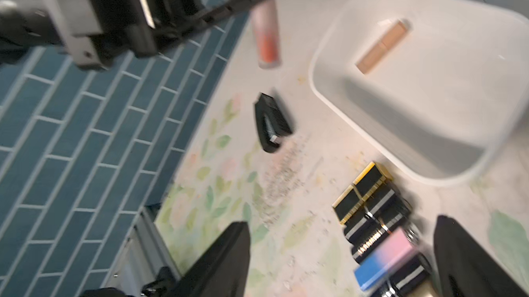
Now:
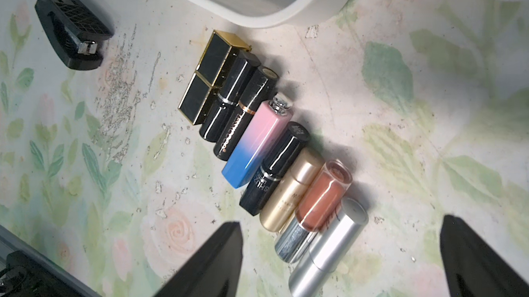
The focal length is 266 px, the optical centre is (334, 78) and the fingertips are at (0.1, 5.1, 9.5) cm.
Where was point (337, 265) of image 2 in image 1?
out of view
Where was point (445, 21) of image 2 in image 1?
out of view
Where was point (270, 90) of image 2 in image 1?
[405, 219]
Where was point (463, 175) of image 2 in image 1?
out of view
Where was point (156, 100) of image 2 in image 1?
[310, 191]
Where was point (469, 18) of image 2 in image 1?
out of view
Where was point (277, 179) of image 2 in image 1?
out of view
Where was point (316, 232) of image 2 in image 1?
out of view
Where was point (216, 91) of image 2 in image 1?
[363, 204]
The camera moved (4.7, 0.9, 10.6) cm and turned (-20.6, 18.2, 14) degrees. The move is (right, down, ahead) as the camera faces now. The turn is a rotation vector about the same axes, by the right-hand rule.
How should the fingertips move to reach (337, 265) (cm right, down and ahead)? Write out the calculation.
Match in image 1: out of view, so can't triangulate
Depth: about 20.1 cm
Right of the camera: about 0.2 cm
Down from the camera: about 13.2 cm
Offset = (right, down, depth) - fingertips = (0.2, 13.2, 20.1) - (0.1, 5.1, 9.5) = (0.1, 8.1, 10.6) cm
Between the fingers? no
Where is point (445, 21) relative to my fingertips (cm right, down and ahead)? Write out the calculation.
Match in image 1: out of view, so can't triangulate
Depth: about 17.1 cm
Right of the camera: about 7.1 cm
Down from the camera: about -3.5 cm
Offset = (right, down, depth) - fingertips = (7.1, -3.5, 17.1) - (0.1, 5.1, 9.5) = (7.0, -8.6, 7.6) cm
Between the fingers? no
